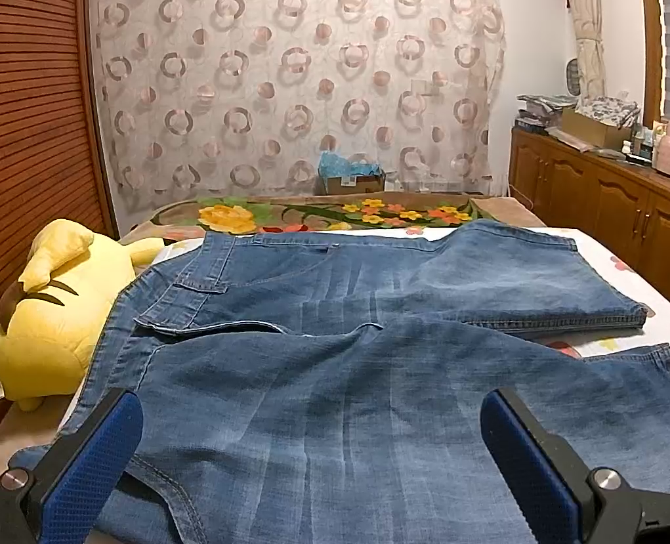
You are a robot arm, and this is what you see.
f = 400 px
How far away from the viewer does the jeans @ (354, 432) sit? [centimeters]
Around 24.0 cm.
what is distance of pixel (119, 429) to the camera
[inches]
About 3.4 in.
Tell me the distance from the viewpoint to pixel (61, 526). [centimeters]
Somewhere near 5.5 cm.
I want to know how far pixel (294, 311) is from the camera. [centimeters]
Looks like 35.5 cm.
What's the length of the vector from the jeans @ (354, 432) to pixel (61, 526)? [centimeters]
I'd say 20.3 cm.
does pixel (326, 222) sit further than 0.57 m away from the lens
Yes.
